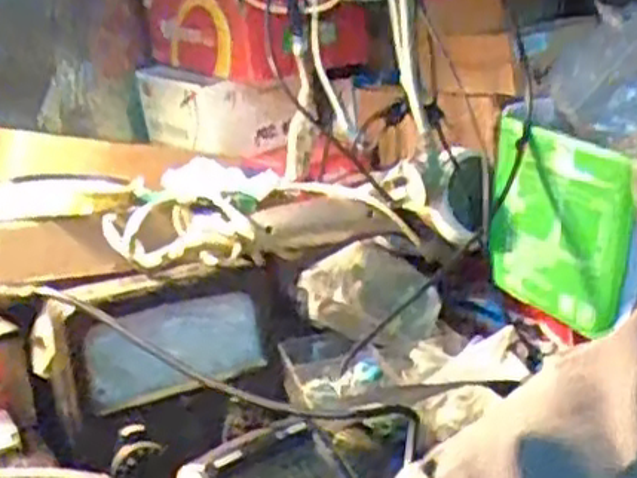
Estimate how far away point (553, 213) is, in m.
0.637
